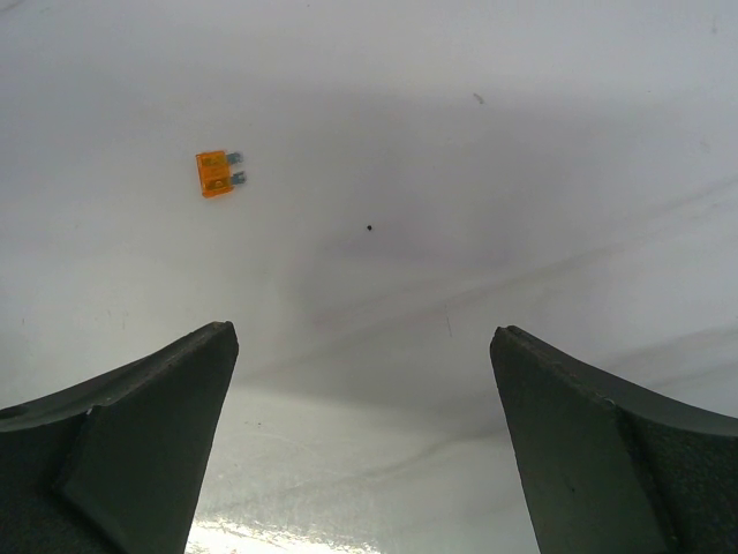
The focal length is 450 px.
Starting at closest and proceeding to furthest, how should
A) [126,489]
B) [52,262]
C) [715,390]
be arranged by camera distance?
[126,489] → [715,390] → [52,262]

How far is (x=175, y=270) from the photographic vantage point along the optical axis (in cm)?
19.2

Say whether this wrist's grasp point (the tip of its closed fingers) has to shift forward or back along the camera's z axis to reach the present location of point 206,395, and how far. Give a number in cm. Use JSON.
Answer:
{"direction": "back", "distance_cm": 2.2}

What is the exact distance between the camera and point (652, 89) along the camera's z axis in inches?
7.22

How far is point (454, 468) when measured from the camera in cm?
17.5

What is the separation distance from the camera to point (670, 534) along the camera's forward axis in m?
0.063

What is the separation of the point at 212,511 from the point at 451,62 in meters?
0.209

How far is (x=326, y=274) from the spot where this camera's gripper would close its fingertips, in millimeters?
45

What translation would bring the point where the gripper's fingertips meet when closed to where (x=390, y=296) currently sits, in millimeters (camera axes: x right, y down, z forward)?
(13, -12, 35)

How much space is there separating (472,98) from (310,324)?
0.116m

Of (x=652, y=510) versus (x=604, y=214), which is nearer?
(x=652, y=510)

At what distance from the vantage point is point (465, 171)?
0.186 metres

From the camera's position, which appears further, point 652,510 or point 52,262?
point 52,262

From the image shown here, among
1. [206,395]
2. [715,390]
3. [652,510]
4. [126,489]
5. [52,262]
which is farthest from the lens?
[52,262]

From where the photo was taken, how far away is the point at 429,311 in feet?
0.597

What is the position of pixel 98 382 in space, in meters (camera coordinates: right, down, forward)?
(-0.058, 0.022, 0.095)

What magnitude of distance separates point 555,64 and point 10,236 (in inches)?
9.77

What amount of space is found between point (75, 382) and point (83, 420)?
0.140 m

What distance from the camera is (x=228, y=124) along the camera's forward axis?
197 millimetres

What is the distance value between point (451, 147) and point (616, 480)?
145 mm

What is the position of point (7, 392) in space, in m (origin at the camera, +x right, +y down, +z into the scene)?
(-0.156, 0.048, 0.192)

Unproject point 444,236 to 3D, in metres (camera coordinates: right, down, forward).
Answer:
(0.029, -0.018, 0.184)

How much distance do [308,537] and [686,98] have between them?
0.232 metres

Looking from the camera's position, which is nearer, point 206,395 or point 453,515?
point 206,395

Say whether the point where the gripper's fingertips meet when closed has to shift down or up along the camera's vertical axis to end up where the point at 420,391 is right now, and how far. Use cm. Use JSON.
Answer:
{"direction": "down", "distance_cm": 2.6}

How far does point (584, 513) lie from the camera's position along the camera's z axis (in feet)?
0.275

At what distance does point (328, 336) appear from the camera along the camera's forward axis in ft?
0.604
